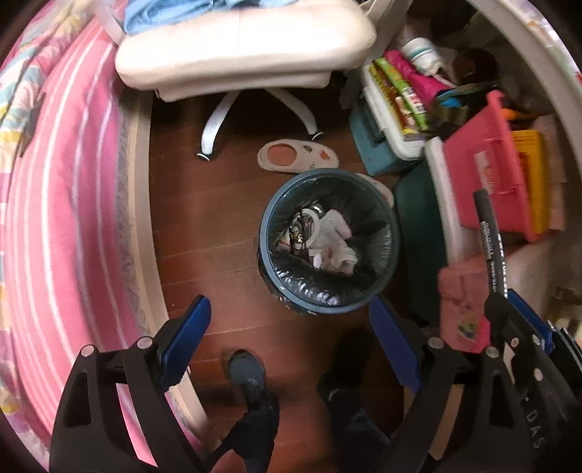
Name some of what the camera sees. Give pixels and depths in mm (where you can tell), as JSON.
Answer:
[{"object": "brown wood floor", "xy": [218, 226], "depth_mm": 678}, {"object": "pink striped bed", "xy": [66, 182]}, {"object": "round blue trash bin", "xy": [329, 247], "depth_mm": 519}]

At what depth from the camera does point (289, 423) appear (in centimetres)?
63.2

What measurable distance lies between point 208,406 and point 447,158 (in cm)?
105.8

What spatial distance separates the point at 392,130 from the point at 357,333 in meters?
0.631

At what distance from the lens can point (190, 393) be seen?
0.463 m

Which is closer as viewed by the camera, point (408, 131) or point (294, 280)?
point (294, 280)

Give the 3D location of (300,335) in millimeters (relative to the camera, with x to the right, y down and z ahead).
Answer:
(34, 312, 668)

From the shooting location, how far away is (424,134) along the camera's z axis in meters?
0.465

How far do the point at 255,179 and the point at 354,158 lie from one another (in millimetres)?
358

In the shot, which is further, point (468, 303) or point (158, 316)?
point (158, 316)

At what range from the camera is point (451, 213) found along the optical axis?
402 millimetres

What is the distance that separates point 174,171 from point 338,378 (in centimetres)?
90.9

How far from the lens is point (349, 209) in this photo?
49.6 cm

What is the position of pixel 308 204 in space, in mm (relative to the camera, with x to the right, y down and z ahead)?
(46, -79, 542)

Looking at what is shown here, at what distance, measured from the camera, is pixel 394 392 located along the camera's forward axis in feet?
2.209

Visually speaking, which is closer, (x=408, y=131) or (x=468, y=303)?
(x=468, y=303)

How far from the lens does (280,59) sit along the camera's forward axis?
0.896 feet

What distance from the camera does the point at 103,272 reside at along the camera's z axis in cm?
28.6
